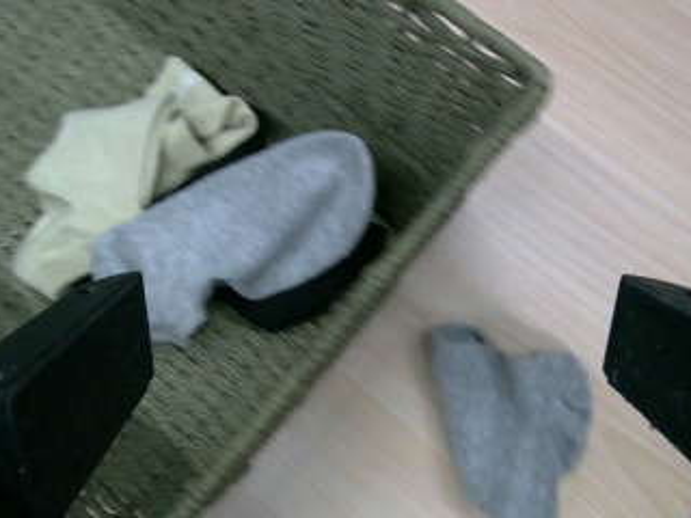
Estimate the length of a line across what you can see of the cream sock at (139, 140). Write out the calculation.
Actual size ≈ 13.6 cm
Endpoints: (27, 235), (208, 83)
Apparent size = √((208 - 27)² + (235 - 83)²) = 236 px
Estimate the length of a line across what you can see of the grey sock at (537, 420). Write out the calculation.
Actual size ≈ 7.3 cm
Endpoints: (445, 420), (588, 420)
Apparent size = 588 - 445 = 143 px
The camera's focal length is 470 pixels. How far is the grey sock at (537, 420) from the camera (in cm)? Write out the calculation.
Distance = focal length · actual size / apparent size = 470 · 7.3 / 143 = 24.0 cm
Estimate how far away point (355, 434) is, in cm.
25.1
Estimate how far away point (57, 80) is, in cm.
28.8
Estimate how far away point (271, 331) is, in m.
0.25
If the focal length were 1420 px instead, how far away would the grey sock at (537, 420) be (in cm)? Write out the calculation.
Distance = focal length · actual size / apparent size = 1420 · 7.3 / 143 = 72.5 cm
